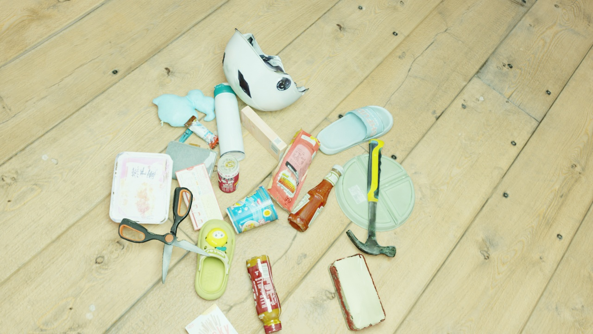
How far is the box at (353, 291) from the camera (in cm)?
102.4
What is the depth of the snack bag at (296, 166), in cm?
111.8
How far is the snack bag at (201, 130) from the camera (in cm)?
115.3
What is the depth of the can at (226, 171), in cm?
106.9
